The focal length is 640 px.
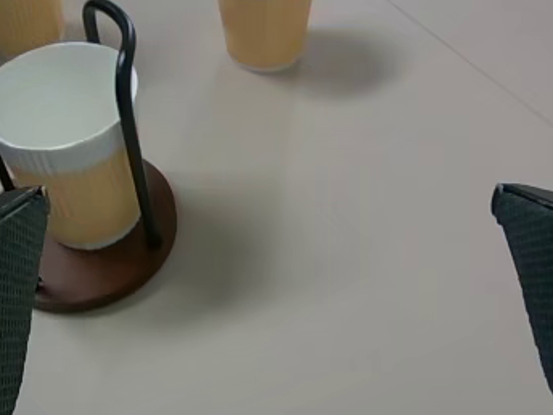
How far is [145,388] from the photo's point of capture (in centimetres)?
28.7

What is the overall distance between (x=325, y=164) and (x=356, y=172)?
0.018 meters

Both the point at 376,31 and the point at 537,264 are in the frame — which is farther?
the point at 376,31

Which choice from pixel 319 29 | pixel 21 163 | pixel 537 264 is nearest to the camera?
pixel 537 264

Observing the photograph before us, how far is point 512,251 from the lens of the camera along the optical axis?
10.6cm

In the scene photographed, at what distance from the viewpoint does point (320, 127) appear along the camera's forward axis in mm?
392

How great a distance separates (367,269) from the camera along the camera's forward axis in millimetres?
331

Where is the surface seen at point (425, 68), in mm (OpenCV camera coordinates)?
(98, -93, 428)

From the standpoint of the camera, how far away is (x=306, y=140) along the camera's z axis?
0.384 metres

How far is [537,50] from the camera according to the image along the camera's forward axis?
44.4cm

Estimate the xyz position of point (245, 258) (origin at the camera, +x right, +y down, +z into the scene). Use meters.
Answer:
(-0.017, 0.026, 0.331)

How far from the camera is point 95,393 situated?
0.932 ft

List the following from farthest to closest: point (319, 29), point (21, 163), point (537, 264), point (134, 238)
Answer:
point (319, 29)
point (134, 238)
point (21, 163)
point (537, 264)

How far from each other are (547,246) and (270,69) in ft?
1.126

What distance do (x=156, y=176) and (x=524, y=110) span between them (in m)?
0.231

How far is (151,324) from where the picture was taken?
0.306 m

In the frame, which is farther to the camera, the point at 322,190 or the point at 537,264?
the point at 322,190

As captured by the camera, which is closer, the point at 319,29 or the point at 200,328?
the point at 200,328

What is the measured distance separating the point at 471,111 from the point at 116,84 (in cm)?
24.1

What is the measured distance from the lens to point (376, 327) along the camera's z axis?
312mm

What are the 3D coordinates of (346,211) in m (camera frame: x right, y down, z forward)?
(0.037, 0.002, 0.353)

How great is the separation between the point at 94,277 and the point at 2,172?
68mm

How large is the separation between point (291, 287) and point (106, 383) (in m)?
0.099
